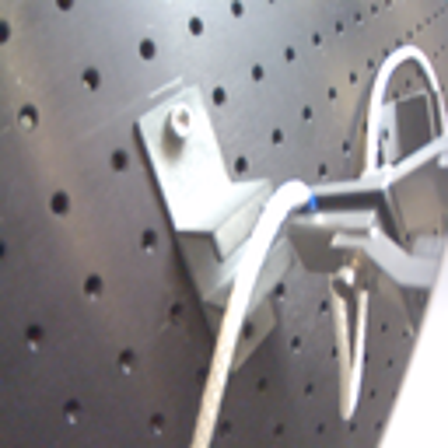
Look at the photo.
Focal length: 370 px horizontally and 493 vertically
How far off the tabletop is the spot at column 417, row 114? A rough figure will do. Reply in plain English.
It's 0.02 m up.

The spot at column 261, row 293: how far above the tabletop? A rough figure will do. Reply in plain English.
Its height is 0.03 m.

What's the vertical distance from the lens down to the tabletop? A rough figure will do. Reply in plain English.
The camera is at 0.13 m.

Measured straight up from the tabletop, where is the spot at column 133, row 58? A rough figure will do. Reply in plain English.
Its height is 0.00 m.

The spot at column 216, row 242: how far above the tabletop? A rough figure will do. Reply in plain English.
It's 0.03 m up.

